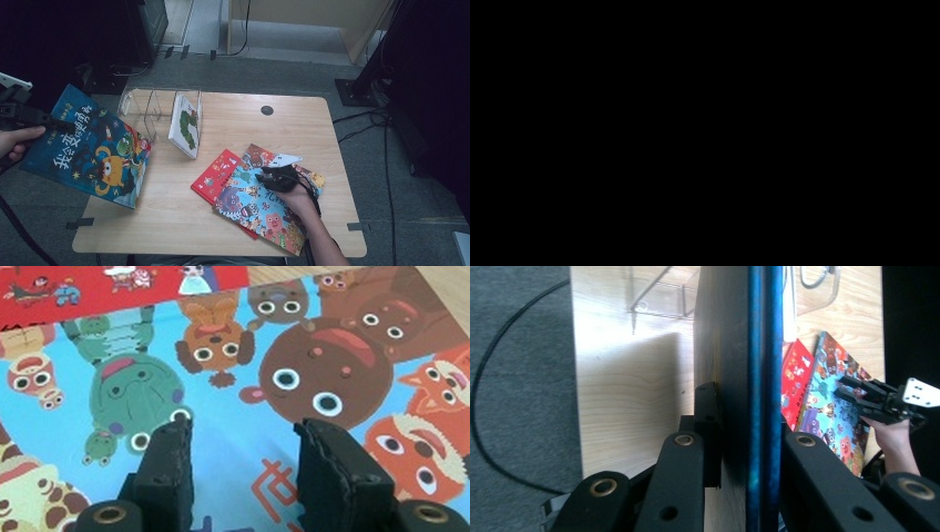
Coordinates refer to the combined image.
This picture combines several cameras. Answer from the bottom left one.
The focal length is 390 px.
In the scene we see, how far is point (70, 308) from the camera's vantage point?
0.16 meters

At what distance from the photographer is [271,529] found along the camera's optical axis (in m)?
0.10

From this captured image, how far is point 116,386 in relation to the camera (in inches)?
5.07

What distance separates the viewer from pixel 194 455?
115 mm

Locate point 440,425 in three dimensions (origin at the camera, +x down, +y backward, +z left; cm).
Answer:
(0.9, -12.4, -6.4)

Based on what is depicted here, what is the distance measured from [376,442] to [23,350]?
0.12 m

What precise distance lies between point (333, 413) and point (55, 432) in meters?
0.09

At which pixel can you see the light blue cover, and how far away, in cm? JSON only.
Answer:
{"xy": [239, 509], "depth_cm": 10.7}

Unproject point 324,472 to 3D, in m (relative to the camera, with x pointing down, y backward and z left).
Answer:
(0.015, -0.078, -0.018)

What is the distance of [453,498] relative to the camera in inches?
4.36

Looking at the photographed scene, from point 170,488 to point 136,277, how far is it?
0.13m

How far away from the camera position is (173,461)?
7.3 centimetres

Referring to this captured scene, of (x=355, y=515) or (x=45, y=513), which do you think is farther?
(x=45, y=513)

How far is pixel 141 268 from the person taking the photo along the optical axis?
177 mm

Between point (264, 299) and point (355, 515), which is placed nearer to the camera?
point (355, 515)

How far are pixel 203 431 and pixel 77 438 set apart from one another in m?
0.04

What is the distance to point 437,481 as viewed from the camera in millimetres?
114

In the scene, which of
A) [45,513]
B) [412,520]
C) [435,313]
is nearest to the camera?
[412,520]
